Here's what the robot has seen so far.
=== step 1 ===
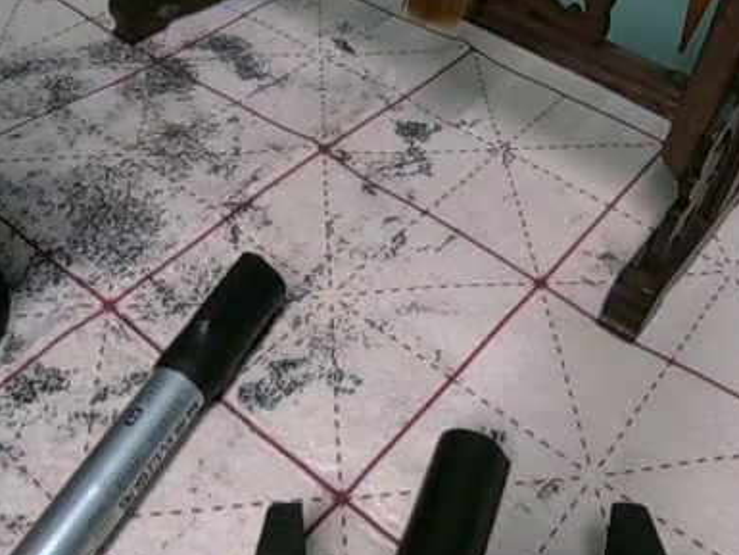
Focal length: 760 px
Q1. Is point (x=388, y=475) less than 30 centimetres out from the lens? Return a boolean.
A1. true

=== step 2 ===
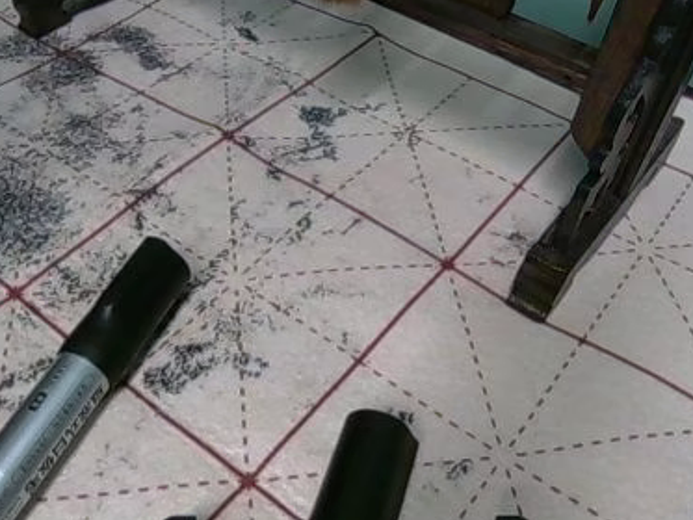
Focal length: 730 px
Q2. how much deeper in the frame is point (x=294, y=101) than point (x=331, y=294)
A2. ~6.8 centimetres

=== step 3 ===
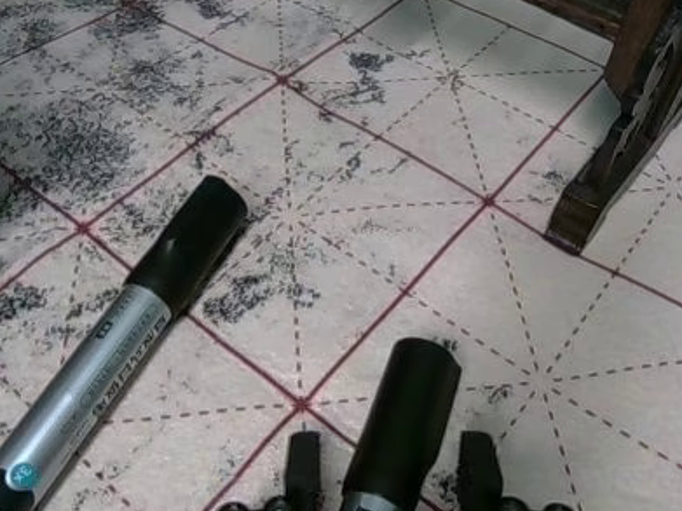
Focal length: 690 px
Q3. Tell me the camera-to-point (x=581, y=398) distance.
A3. ~19.7 centimetres

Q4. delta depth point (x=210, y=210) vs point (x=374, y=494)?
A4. ~5.4 centimetres

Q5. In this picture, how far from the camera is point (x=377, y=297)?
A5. ~21.8 centimetres

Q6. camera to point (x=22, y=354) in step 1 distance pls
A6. ~23.4 centimetres

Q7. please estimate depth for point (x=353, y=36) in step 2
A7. ~33.7 centimetres

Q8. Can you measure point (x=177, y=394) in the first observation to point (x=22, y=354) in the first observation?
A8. ~5.9 centimetres

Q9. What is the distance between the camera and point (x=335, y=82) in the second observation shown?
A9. ~31.3 centimetres

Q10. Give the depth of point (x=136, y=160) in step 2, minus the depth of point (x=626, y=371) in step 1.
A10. 4.2 centimetres

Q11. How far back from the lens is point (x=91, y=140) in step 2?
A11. ~27.8 centimetres

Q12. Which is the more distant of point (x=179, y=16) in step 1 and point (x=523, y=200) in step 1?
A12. point (x=179, y=16) in step 1

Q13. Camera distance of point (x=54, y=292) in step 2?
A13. ~22.8 centimetres

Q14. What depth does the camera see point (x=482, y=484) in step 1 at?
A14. ~18.9 centimetres

